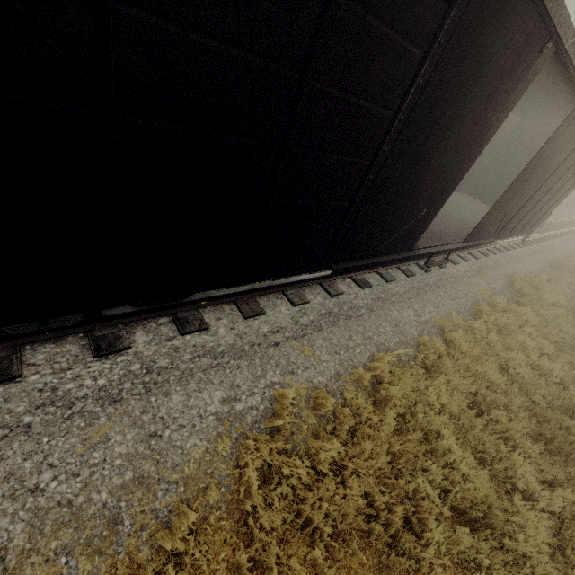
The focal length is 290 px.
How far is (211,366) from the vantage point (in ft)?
13.1

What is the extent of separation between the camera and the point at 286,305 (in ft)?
17.4

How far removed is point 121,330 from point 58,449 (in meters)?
1.40

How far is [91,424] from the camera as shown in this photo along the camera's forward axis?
9.97 feet

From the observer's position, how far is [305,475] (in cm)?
332

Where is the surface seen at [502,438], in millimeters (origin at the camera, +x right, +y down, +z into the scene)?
(3985, 2804, 5324)

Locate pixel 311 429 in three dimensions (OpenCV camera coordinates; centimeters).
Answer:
(34, 204, 411)

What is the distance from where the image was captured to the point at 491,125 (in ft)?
14.0

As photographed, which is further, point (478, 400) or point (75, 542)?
point (478, 400)

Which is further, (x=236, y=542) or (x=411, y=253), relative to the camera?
(x=411, y=253)

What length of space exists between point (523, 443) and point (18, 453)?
7.23 m

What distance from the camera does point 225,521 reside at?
3182 millimetres

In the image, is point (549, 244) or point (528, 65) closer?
point (528, 65)

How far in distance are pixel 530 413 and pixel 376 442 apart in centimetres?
406

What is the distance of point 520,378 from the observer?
21.5 feet

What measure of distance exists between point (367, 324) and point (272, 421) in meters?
3.08

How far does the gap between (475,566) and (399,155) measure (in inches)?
196

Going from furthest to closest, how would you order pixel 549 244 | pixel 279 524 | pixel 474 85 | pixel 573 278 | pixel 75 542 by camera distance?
pixel 549 244, pixel 573 278, pixel 474 85, pixel 279 524, pixel 75 542

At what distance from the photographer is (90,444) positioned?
2.87 meters

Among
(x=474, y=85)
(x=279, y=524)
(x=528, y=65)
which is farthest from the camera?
(x=528, y=65)

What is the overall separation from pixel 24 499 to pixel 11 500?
3.5 inches

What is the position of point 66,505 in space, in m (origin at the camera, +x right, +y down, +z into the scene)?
(-1.96, 1.93, 2.55)

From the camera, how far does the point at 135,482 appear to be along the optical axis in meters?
2.84
